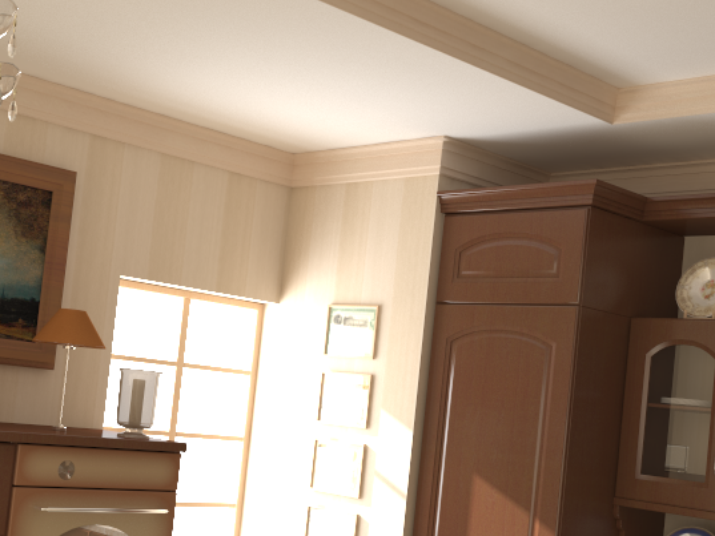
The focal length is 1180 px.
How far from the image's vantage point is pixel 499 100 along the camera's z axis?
367 centimetres

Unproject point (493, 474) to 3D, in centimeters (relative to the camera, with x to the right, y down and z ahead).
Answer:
(45, 69, 391)

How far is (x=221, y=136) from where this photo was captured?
4490 millimetres

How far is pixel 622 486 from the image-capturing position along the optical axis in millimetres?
3894

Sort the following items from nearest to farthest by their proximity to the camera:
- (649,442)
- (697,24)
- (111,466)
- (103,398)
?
(697,24) → (111,466) → (649,442) → (103,398)

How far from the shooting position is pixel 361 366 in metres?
4.36

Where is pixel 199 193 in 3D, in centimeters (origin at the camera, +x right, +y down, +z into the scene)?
(-60, -28, 446)

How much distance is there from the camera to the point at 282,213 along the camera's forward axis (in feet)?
15.6

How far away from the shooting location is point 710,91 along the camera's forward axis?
358cm

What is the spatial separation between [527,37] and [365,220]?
1.26m

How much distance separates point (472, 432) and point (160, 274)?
1.28 meters

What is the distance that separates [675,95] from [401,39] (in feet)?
3.23

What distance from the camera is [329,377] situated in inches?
176

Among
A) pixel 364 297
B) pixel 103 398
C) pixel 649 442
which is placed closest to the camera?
pixel 649 442

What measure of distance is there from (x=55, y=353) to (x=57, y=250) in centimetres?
35

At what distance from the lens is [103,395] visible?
4136 millimetres

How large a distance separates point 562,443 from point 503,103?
1080 mm

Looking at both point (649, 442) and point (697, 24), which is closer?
point (697, 24)

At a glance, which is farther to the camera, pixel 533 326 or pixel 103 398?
pixel 103 398

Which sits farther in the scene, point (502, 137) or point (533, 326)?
point (502, 137)

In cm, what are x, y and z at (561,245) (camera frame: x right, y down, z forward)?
(66, -7, 386)

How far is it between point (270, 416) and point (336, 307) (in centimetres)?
54

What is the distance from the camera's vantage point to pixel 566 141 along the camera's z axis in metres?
4.11
